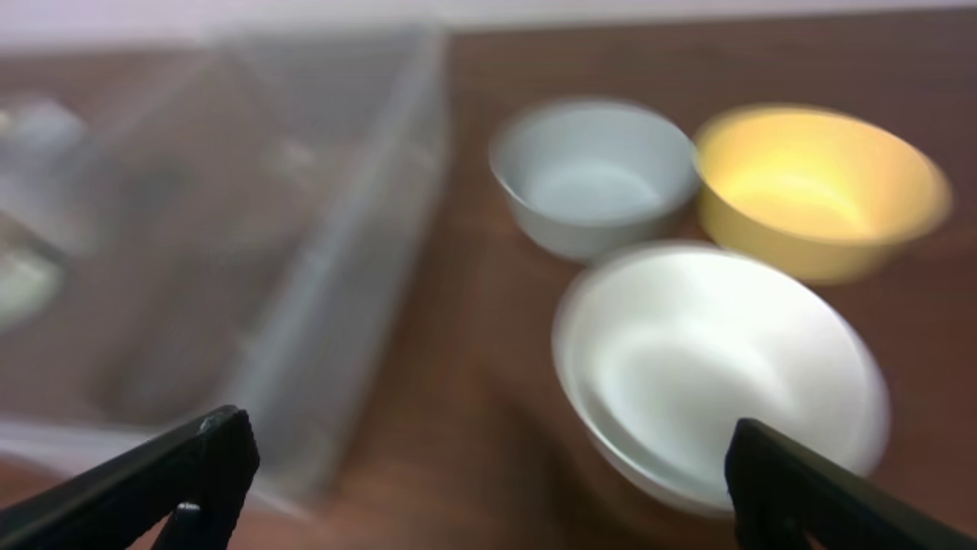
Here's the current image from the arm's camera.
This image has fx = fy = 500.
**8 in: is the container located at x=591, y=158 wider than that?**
No.

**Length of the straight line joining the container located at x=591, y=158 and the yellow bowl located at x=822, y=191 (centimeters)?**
15 cm.

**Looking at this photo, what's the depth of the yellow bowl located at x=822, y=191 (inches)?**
12 in.

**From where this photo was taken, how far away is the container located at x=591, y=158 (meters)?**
0.36 m.

